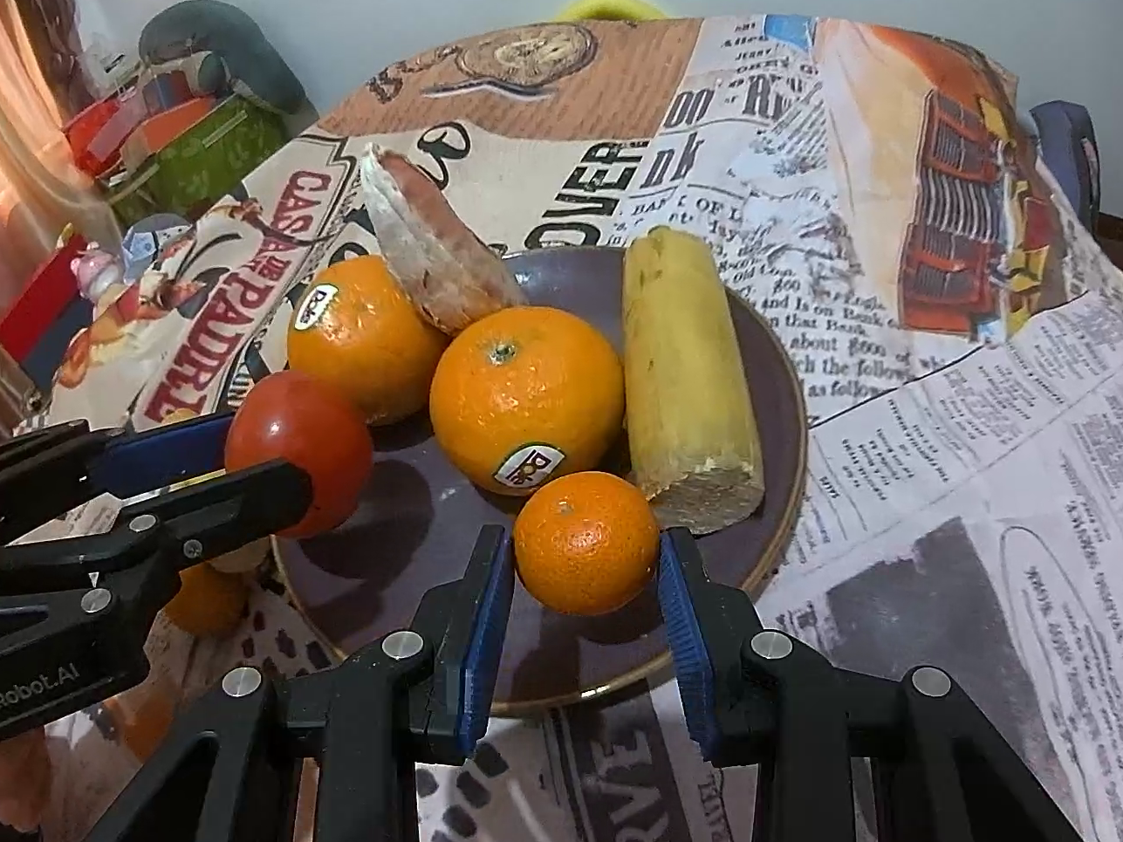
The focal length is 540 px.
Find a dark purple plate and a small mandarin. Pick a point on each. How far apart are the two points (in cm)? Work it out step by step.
Dark purple plate: at (770, 393), depth: about 17.0 cm
Small mandarin: at (586, 543), depth: about 10.9 cm
Difference in the image plane: about 7.0 cm
Depth difference = 17.0 - 10.9 = 6.1 cm
Straight-line distance = sqrt(difference in the image plane^2 + depth difference^2) = sqrt(7.0^2 + 6.1^2) = 9.3 cm
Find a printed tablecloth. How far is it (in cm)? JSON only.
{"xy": [1032, 490], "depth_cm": 13.8}
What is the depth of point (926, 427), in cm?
16.5
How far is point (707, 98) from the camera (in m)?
0.333
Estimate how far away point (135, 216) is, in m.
1.075
